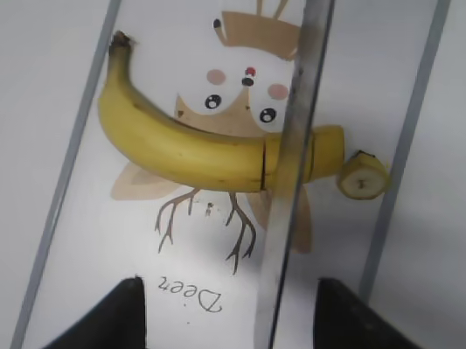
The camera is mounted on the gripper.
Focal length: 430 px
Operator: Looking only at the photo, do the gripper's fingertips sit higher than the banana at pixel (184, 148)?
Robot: No.
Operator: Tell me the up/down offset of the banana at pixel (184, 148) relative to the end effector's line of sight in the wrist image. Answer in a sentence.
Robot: Go 0.5 inches up.
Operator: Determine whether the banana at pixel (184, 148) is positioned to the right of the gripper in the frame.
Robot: No
